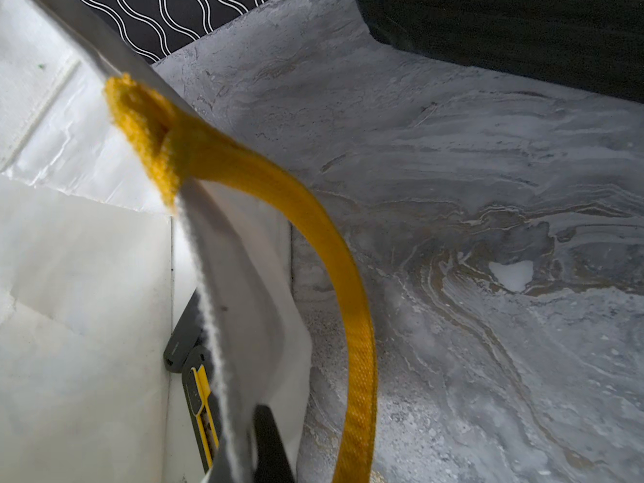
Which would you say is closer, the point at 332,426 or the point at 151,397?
the point at 332,426

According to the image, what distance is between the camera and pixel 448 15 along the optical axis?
0.718 ft

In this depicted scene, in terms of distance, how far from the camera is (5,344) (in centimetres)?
20.0

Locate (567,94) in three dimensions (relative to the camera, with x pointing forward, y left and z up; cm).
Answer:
(24.1, -14.9, 8.6)

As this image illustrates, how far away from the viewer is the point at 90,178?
202mm

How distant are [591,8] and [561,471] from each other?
0.209 m

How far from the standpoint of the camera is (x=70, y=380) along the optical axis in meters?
0.234

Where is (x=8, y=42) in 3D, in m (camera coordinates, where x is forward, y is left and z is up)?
(0.094, 0.110, 0.066)

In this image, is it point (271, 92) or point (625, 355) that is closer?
point (625, 355)

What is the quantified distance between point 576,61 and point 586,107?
1.65 inches

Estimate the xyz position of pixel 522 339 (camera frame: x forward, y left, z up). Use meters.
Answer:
(0.216, -0.111, -0.052)

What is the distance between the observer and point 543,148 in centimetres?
23.7

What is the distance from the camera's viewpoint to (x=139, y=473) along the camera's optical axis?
0.253 meters

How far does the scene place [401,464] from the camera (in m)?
0.219

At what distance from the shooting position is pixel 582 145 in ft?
0.758

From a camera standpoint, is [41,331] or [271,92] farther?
[271,92]

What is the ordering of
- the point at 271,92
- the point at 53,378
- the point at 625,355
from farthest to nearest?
1. the point at 271,92
2. the point at 53,378
3. the point at 625,355

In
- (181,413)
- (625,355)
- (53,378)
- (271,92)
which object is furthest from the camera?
(271,92)

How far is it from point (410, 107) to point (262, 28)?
21.0cm

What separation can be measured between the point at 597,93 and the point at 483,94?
0.191ft

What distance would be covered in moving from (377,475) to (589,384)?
0.126 meters

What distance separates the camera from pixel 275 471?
0.069 meters

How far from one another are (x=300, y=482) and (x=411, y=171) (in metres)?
0.229
